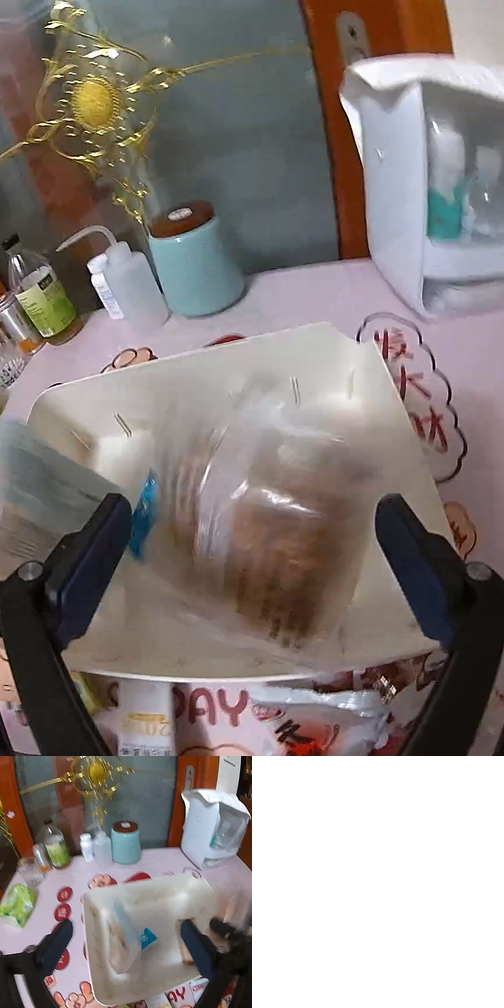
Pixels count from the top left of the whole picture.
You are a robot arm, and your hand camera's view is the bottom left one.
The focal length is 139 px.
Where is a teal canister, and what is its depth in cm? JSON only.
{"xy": [125, 842], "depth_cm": 43.9}
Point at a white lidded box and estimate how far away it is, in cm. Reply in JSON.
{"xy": [213, 831], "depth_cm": 34.5}
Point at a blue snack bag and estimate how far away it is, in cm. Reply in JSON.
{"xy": [148, 938], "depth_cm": 29.6}
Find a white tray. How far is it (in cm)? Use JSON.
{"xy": [149, 882], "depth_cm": 33.2}
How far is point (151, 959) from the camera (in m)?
0.27
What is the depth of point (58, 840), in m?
0.42
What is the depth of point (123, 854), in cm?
47.3
